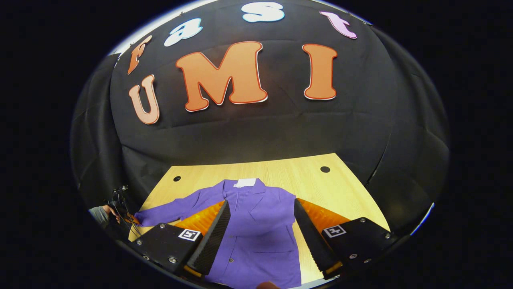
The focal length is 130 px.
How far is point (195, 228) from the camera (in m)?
0.079
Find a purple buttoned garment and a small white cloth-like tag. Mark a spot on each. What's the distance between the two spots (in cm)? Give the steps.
Purple buttoned garment: pixel (264, 246), depth ≈ 27.6 cm
Small white cloth-like tag: pixel (245, 182), depth ≈ 57.9 cm
Difference across the image ≈ 17.1 cm
Depth difference = 57.9 - 27.6 = 30.3 cm
Distance = √(difference across the image² + depth difference²) = √(17.1² + 30.3²) = 34.8 cm
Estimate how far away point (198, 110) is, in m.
0.497
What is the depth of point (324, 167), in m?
0.621
